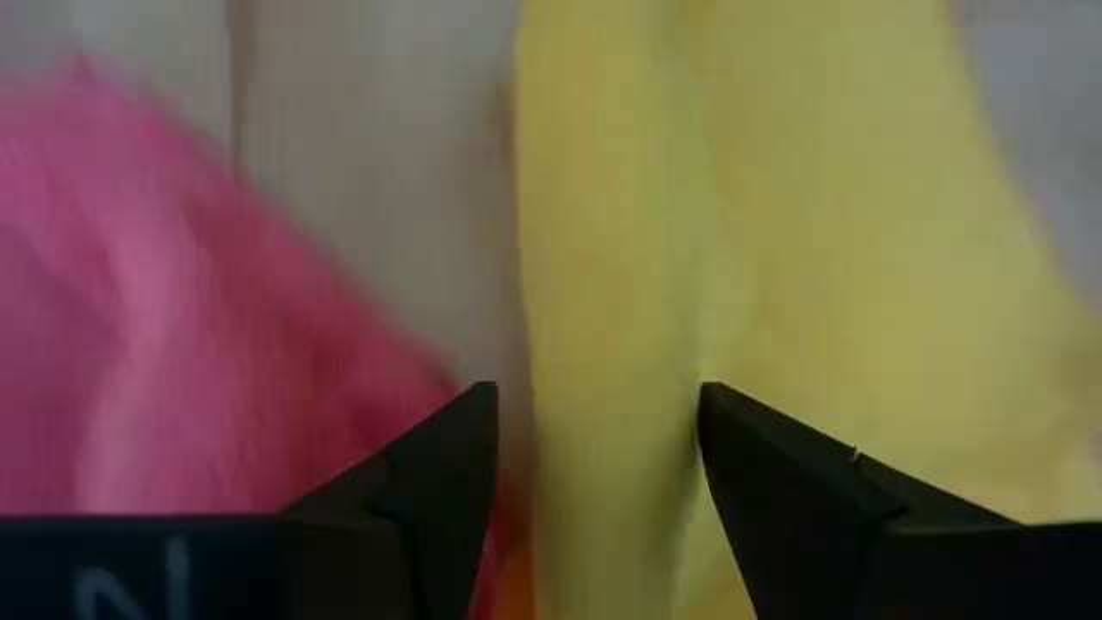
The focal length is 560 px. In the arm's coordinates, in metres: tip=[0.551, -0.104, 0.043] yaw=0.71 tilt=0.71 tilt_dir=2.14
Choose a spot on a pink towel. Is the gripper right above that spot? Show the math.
Pink towel: pixel (124, 272)
Where the gripper would land: (598, 420)
Error right in the picture ≈ -0.098 m
Error up in the picture ≈ 0.027 m
Picture right, in the arm's axes = (cos(yaw), sin(yaw)) = (cos(0.71), sin(0.71)) = (0.758, 0.652)
Picture up, in the arm's axes = (-sin(yaw), cos(yaw)) = (-0.652, 0.758)
Move = error right × picture right + error up × picture up = -0.098 × (0.758, 0.652) + 0.027 × (-0.652, 0.758) = (-0.092, -0.043) m
Goal = tip + move = (0.551, -0.104) + (-0.092, -0.043) = (0.459, -0.147) m
Length of the move = √((-0.092)² + (-0.043)²) = 0.102 m
Lined up (within 0.02 m)? 0.102 ≥ 0.02, so no
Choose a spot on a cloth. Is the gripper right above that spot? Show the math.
Cloth: pixel (782, 240)
Where the gripper would land: (598, 420)
Error right in the picture ≈ 0.060 m
Error up in the picture ≈ 0.056 m
Picture right, in the arm's axes = (cos(yaw), sin(yaw)) = (cos(0.71), sin(0.71)) = (0.758, 0.652)
Picture up, in the arm's axes = (-sin(yaw), cos(yaw)) = (-0.652, 0.758)
Move = error right × picture right + error up × picture up = 0.060 × (0.758, 0.652) + 0.056 × (-0.652, 0.758) = (0.009, 0.082) m
Goal = tip + move = (0.551, -0.104) + (0.009, 0.082) = (0.560, -0.022) m
Length of the move = √(0.009² + 0.082²) = 0.082 m
Lined up (within 0.02 m)? 0.082 ≥ 0.02, so no
